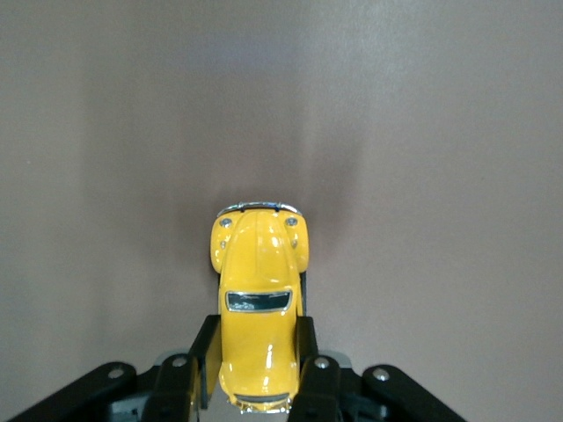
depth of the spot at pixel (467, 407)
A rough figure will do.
Approx. 19 cm
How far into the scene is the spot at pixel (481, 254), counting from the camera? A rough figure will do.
Approx. 18 cm
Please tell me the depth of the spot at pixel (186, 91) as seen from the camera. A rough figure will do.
Approx. 16 cm
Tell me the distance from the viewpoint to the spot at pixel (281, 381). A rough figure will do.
Approx. 15 cm
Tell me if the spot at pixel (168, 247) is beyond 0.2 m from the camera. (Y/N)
N
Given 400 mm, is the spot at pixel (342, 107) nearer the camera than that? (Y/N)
Y
